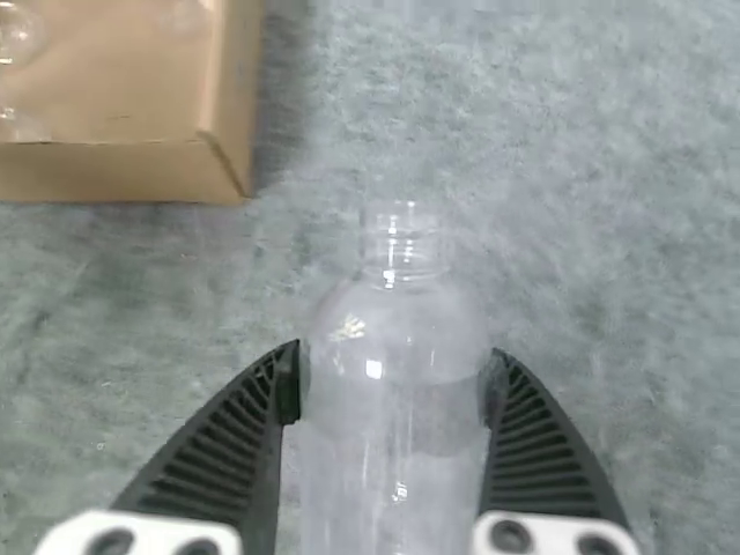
Looking at the spot at pixel (695,510) and the spot at pixel (276,401), the one further back is the spot at pixel (695,510).
The estimated depth of the spot at pixel (572,250) from the camera is 8.6 in.
Of the spot at pixel (326,428) and the spot at pixel (93,341), the lower depth value goes to the spot at pixel (326,428).
Measured point to point, the spot at pixel (276,401) and the spot at pixel (177,304) are 4.6 in apart.
Looking through the camera, the spot at pixel (103,437) is about 7.8 in away.
In this image, the depth of the spot at pixel (177,304) is roughly 8.4 in.
